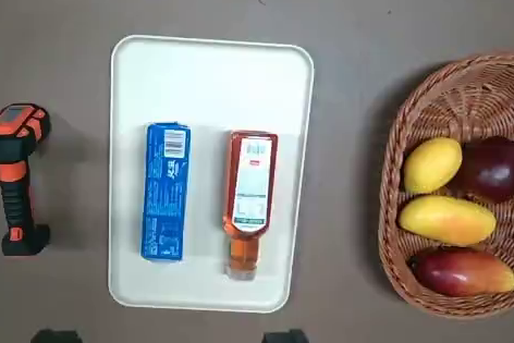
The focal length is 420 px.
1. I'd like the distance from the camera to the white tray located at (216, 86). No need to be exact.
roughly 22 inches
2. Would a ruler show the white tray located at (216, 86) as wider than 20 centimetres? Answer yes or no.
yes
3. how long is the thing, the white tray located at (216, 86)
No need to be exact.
roughly 15 inches
